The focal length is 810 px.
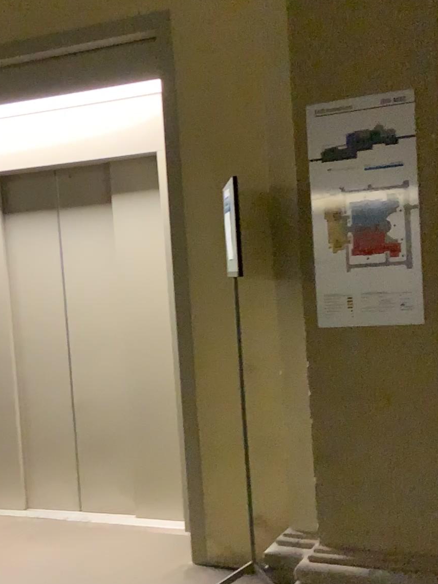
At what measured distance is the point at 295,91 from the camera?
3.36 m

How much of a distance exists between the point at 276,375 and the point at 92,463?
167 centimetres

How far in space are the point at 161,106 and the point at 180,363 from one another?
1.28 metres

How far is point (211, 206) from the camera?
386cm

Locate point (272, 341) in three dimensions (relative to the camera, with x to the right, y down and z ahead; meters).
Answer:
(0.25, 0.23, 3.79)

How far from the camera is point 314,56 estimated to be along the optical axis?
130 inches

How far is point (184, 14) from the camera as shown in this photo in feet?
12.8

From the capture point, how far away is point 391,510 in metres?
3.31

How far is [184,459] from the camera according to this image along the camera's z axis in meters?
3.98

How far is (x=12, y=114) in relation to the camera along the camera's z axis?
461 centimetres

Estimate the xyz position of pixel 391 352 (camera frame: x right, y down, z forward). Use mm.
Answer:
(693, 243, 3277)

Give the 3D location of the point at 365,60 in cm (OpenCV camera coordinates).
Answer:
(57, -91, 323)

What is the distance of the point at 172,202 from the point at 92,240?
104 centimetres

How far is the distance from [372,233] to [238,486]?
1437 mm

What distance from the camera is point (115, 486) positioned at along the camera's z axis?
15.9 ft

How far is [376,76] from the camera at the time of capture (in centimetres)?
322
